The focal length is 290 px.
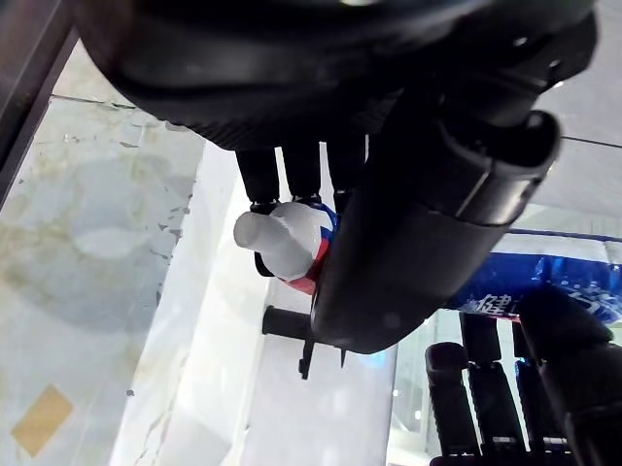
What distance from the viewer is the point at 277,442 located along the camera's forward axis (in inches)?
23.58

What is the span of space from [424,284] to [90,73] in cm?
31.0

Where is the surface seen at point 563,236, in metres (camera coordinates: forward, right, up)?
(0.105, 0.085, 0.003)

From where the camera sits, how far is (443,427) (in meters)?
0.14

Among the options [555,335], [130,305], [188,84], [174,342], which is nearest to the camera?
[188,84]

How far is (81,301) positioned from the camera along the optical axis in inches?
7.23

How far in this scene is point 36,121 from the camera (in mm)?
220

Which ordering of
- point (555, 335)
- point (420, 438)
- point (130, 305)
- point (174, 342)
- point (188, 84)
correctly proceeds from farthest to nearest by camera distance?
point (420, 438)
point (174, 342)
point (130, 305)
point (555, 335)
point (188, 84)

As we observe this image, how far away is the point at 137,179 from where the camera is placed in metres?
0.21

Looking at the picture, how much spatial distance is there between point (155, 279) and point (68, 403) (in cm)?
8.3

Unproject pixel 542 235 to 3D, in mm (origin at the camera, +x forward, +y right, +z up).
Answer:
(105, 78, 4)

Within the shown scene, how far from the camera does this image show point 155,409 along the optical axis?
22.0cm

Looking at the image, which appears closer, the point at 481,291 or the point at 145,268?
the point at 481,291

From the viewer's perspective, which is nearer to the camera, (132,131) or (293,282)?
(293,282)

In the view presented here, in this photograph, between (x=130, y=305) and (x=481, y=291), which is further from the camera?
(x=130, y=305)

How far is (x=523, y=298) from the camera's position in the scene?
10.0cm

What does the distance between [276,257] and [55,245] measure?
187 mm

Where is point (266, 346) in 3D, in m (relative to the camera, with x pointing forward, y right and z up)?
(0.649, -0.128, -0.222)

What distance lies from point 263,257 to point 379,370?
0.62m

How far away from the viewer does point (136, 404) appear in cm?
19.5

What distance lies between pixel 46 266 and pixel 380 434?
0.64 metres

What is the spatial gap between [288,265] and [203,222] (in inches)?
7.56

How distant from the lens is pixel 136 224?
0.660ft
